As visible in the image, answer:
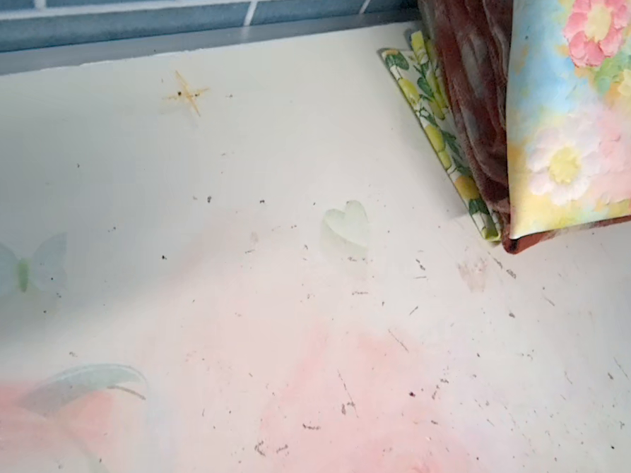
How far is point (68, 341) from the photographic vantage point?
232 millimetres

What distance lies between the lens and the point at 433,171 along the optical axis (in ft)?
1.253

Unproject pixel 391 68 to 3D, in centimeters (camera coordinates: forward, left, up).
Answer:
(40.6, -6.4, 13.3)

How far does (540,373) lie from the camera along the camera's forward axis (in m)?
0.348

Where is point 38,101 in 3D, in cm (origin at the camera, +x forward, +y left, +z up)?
(27.3, 16.3, 7.4)

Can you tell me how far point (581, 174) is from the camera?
33.1 cm

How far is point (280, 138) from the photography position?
33.3 centimetres

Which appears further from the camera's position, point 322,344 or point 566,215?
point 566,215

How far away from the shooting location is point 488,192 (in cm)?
36.1

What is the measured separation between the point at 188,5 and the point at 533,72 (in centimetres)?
24.4

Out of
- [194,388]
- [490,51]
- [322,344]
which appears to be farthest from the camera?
[490,51]

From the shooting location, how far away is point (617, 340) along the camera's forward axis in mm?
395

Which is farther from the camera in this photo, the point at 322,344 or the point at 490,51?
the point at 490,51

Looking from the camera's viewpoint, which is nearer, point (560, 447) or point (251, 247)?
point (251, 247)

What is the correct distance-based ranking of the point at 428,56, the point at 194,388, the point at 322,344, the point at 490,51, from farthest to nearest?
the point at 428,56 → the point at 490,51 → the point at 322,344 → the point at 194,388

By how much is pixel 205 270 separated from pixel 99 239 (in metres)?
0.059

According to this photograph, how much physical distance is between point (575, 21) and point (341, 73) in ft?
0.535

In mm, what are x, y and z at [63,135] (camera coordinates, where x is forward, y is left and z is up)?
(271, 146, 54)

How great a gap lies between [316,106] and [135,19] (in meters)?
0.141

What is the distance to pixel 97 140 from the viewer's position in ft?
0.913

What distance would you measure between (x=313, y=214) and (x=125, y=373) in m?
0.147

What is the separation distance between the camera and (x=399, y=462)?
27.9 centimetres

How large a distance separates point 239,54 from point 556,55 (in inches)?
8.45
